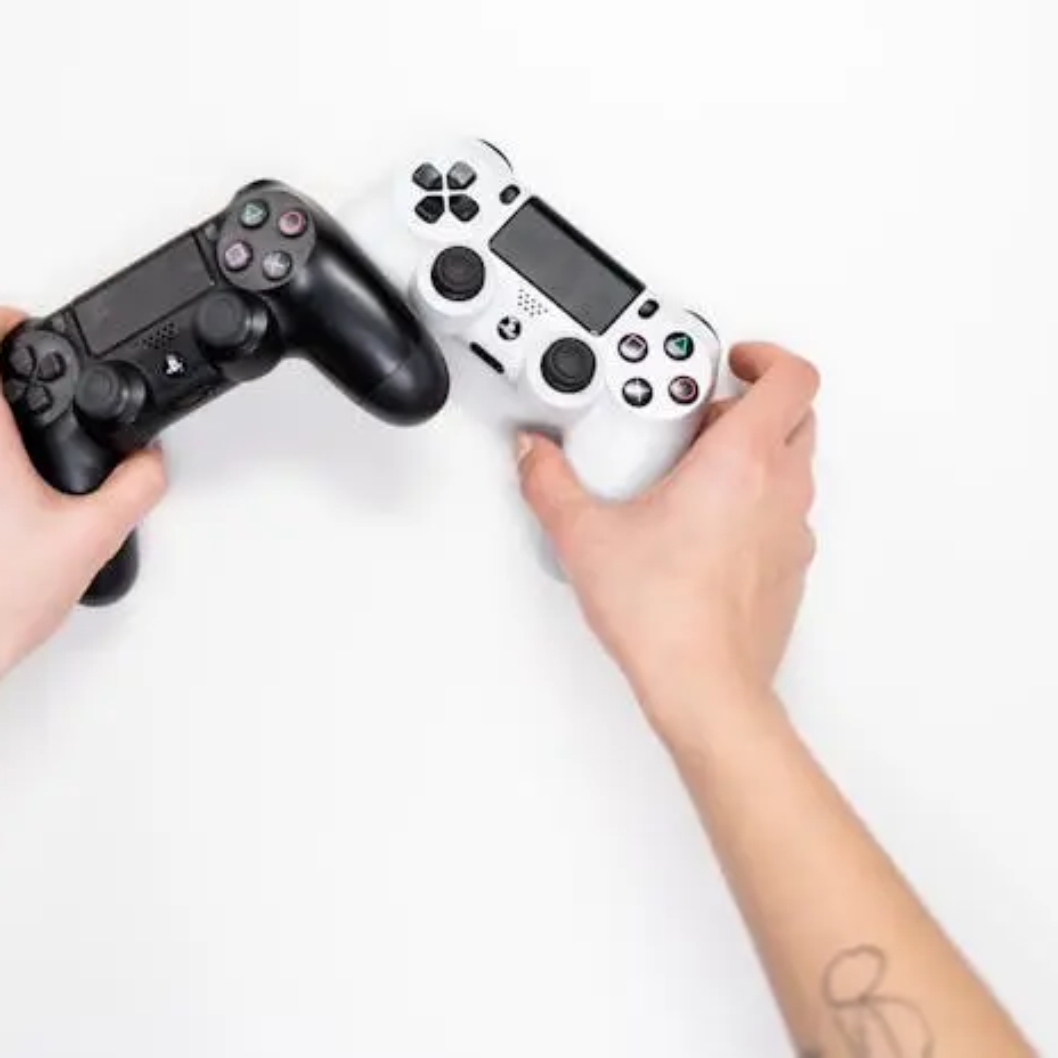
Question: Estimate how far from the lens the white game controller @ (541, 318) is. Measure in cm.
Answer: 78.8 cm.

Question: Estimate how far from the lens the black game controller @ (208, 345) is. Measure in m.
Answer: 0.757 m.

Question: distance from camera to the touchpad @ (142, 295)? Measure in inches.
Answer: 30.1 in.

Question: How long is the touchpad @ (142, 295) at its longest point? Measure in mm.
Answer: 54 mm.

